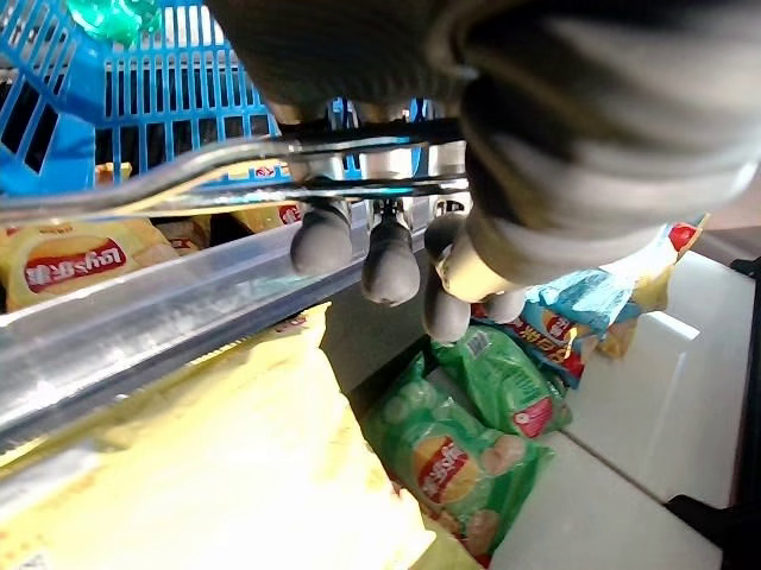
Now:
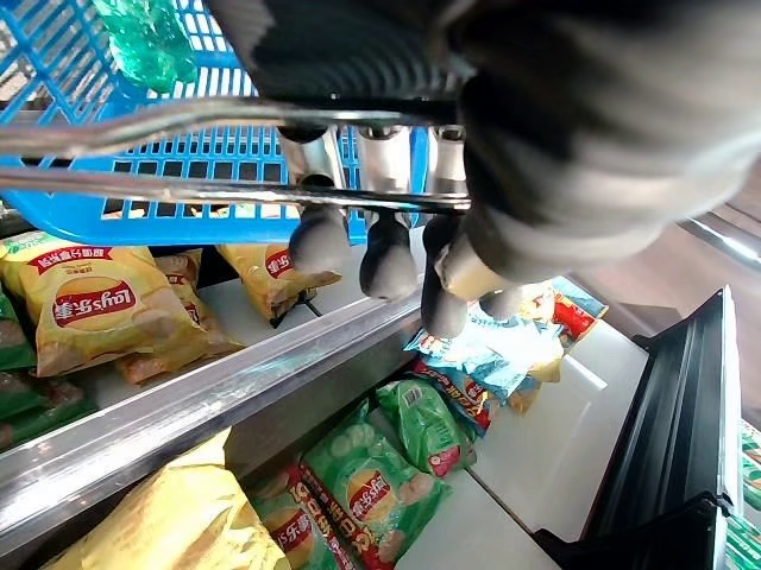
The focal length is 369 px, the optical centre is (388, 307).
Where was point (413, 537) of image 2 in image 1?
[510, 517]
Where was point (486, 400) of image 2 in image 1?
[577, 339]
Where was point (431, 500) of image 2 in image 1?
[526, 468]
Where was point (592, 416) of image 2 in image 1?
[708, 354]
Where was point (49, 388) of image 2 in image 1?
hidden
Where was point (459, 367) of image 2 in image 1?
[535, 298]
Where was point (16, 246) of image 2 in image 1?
out of view
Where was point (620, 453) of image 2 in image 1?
[759, 391]
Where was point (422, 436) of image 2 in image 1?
[499, 391]
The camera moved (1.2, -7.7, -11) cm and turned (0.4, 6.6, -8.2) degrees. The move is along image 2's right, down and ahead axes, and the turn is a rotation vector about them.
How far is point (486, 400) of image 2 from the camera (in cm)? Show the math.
In image 1: (577, 339)
Lens distortion: small
Corrected for the turn = (577, 339) rotated by (-0.4, -6.6, 8.2) degrees = (520, 362)
Shift in y = 362 − 400 = -38 px
Pixels from centre = 362 − 307 = 55 px
Depth = (focal length × move down − pixels from centre × move ahead) / shift = (369 × (-7.7) − 55 × (-11)) / (-38) = (-2841.3 − (-605)) / (-38) = -2236.3 / (-38) = 58.9 cm
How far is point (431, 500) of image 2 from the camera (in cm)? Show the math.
In image 1: (526, 468)
Lens distortion: small
Corrected for the turn = (526, 468) rotated by (-0.4, -6.6, 8.2) degrees = (456, 480)
Shift in x = 456 − 431 = 25 px
Pixels from centre = 456 − 388 = 68 px
Depth = (focal length × move right − pixels from centre × move ahead) / shift = (369 × 1.2 − 68 × (-11)) / 25 = (442.8 − (-748)) / 25 = 1190.8 / 25 = 47.6 cm
